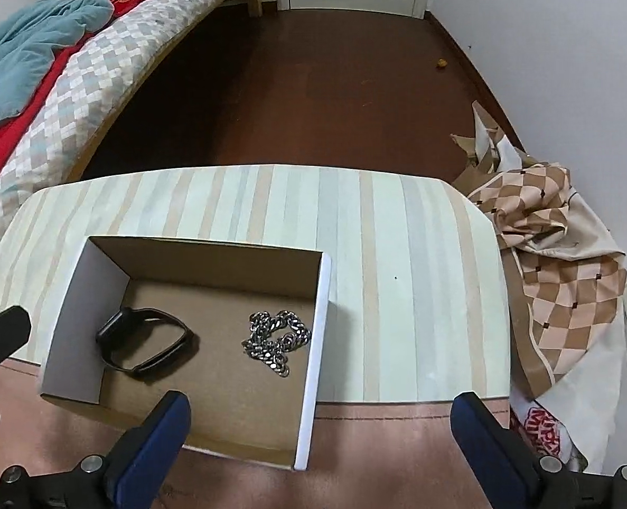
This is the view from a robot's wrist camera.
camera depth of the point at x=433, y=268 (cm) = 26
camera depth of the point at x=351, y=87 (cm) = 115
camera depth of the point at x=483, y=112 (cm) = 71
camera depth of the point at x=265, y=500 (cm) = 17
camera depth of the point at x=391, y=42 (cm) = 141
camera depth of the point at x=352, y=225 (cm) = 28
